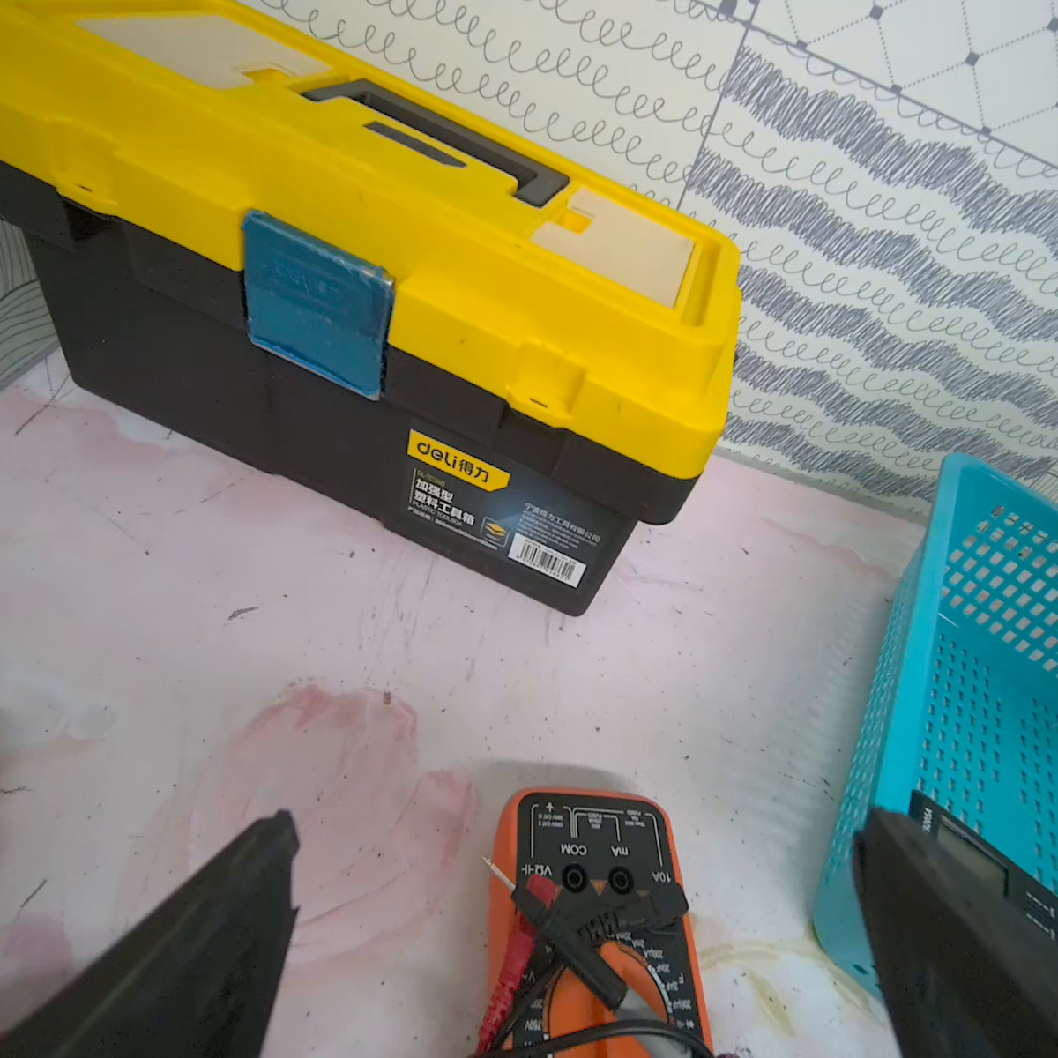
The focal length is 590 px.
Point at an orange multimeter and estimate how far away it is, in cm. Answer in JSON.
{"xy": [593, 839], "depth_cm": 24.2}
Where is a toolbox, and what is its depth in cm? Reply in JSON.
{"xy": [346, 284], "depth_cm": 24.1}
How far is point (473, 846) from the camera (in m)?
0.258
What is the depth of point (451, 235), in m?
0.235
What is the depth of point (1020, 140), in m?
0.395
